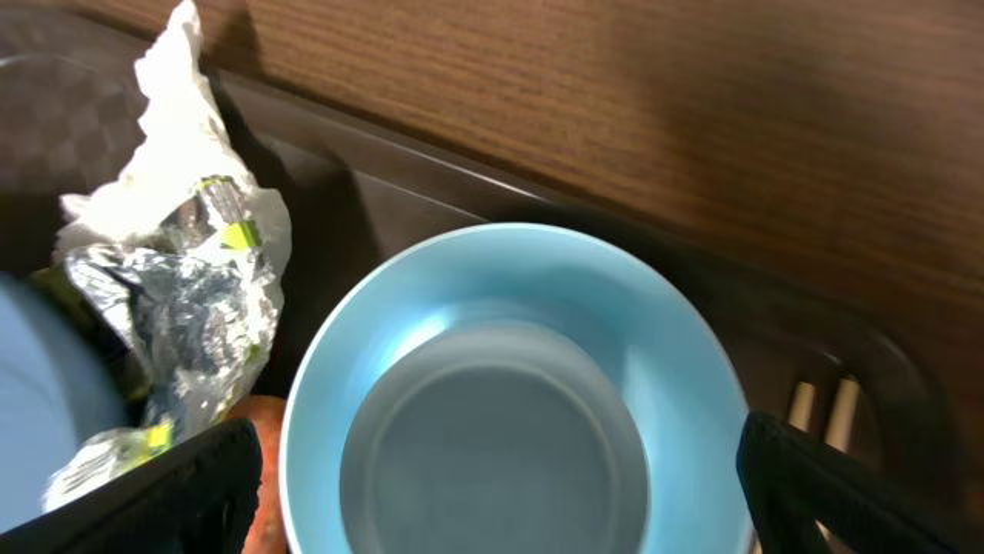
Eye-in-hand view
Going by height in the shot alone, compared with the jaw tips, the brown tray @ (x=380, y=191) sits higher.
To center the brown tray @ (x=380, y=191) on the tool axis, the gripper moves 4.1 cm left and 2.1 cm up.
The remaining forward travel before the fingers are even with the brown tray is 11.4 cm.
